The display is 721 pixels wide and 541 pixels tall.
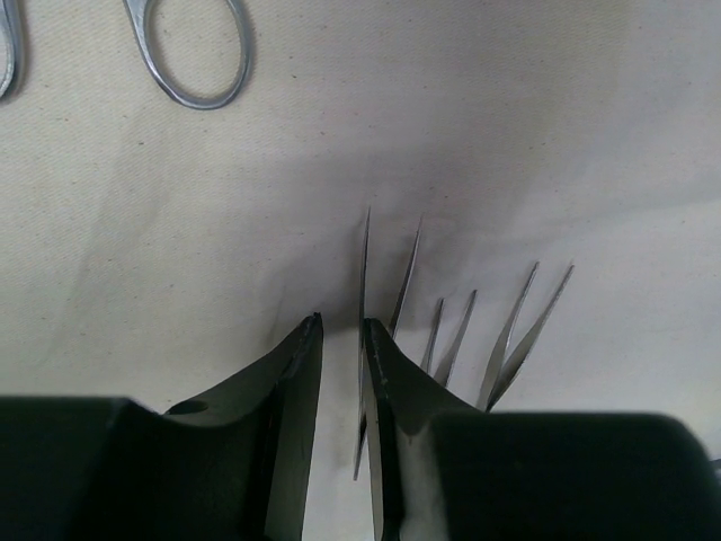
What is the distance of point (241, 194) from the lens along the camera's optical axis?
0.396 ft

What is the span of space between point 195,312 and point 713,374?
0.882ft

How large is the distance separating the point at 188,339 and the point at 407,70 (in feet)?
0.342

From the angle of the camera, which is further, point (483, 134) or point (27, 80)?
point (483, 134)

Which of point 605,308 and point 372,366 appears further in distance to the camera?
point 605,308

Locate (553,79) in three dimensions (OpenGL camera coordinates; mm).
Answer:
(55, 55, -124)

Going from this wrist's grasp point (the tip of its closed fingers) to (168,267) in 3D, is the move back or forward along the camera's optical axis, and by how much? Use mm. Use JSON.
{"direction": "back", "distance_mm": 22}

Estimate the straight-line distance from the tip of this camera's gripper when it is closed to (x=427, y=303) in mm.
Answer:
33

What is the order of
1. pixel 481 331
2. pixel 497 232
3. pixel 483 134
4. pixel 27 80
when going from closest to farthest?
pixel 27 80
pixel 483 134
pixel 497 232
pixel 481 331

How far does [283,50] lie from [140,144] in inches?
1.65

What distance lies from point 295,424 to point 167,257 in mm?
69

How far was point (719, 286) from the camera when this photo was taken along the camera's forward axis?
197 millimetres

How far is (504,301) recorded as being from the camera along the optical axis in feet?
0.551

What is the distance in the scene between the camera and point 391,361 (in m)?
0.102

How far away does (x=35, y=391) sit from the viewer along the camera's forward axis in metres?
0.139

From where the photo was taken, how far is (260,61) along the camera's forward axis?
104 millimetres

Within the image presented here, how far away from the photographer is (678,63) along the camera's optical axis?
0.131 meters

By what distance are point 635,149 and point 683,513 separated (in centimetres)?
14.6

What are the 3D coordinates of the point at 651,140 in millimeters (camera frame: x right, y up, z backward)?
(97, 44, -144)

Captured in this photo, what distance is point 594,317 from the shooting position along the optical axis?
187 millimetres

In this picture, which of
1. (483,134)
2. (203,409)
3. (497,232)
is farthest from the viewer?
(497,232)

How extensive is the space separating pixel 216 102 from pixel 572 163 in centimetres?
10.9

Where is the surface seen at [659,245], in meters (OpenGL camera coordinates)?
(0.119, 0.011, -0.172)

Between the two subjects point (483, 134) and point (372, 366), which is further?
point (483, 134)

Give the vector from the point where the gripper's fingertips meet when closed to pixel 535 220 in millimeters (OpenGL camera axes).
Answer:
(66, 36, -1)

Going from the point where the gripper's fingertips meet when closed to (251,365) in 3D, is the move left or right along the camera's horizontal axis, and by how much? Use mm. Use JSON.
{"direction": "left", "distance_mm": 18}

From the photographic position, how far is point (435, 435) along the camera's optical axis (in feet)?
0.108
